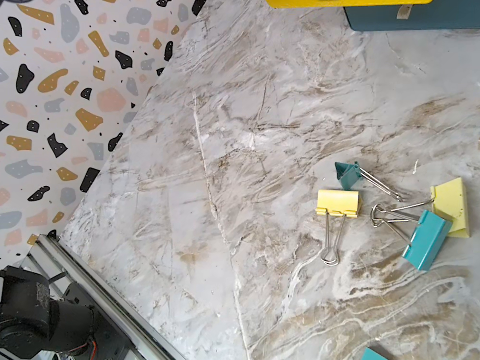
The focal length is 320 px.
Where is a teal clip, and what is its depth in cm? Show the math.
Position in the image: (431, 232)
Edges: (414, 265), (438, 216)
Span in the image = √((438 − 414)² + (265 − 216)²) = 55 px
Actual span ≈ 5.0 cm
Distance = focal length × actual span / span in the image = 320 × 5.0 / 55 = 29.1 cm
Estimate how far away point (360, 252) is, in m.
0.356
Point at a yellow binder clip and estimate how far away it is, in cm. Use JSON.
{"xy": [338, 202], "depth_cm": 37.7}
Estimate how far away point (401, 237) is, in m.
0.342
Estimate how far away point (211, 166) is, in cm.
52.9
